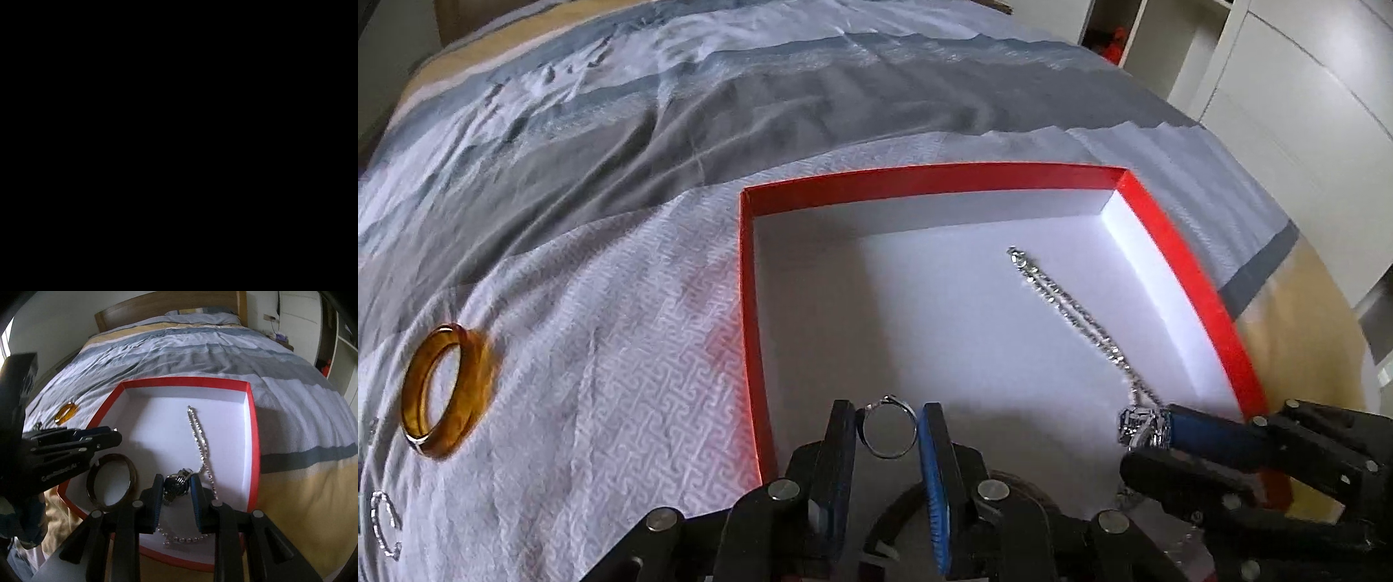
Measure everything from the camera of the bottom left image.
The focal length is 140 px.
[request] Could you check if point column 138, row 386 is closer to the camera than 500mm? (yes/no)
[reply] yes
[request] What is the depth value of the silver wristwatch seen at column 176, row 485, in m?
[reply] 0.118m
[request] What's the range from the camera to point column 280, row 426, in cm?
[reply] 15.0cm
